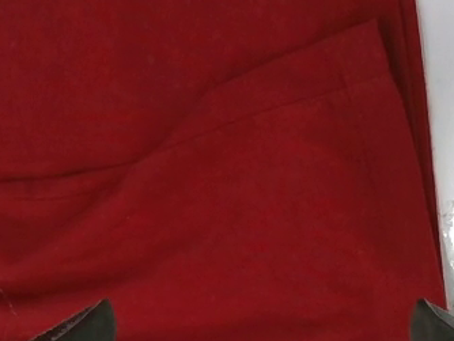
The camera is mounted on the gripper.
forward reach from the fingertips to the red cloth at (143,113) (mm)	134
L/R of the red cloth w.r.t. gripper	left
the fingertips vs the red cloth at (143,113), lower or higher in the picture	lower
